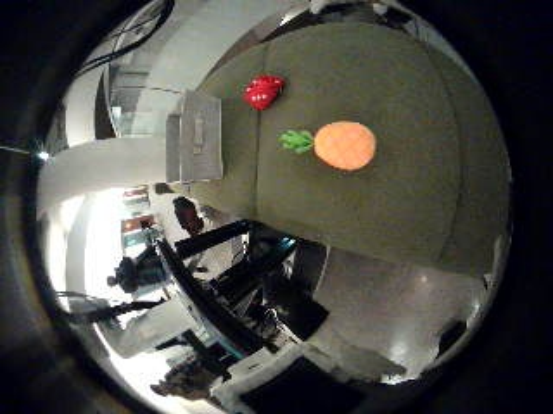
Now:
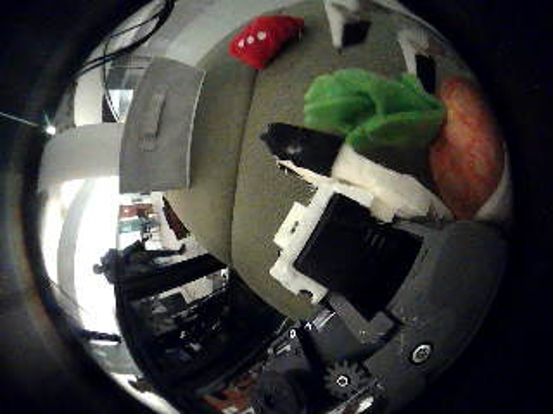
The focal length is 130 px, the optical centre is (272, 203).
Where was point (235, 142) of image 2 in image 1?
[255, 149]
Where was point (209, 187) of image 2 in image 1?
[241, 173]
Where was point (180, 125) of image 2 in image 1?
[214, 138]
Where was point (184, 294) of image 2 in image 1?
hidden
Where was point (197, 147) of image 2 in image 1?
[228, 152]
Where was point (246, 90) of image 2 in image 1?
[257, 122]
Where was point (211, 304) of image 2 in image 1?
[235, 269]
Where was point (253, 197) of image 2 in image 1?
[267, 173]
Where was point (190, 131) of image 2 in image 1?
[220, 142]
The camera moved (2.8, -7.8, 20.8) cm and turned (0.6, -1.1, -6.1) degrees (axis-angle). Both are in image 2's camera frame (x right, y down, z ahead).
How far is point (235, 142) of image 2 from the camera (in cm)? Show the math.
Match in image 1: (255, 149)
Lens distortion: too large to triangulate
Depth by eye ≈ 17.9 cm
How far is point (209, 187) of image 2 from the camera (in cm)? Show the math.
Match in image 1: (241, 173)
Lens distortion: small
Corrected for the turn = (241, 173) rotated by (-0.6, 1.1, 6.1) degrees = (247, 172)
Parallax in x = 247 − 209 = 38 px
Pixels from centre = 247 − 272 = -25 px
Depth = (focal length × move right − pixels from centre × move ahead) ÷ parallax = (130 × 2.8 − (-25) × 20.8) ÷ 38 = (364 − (-520)) ÷ 38 = 884 ÷ 38 = 23.3 cm
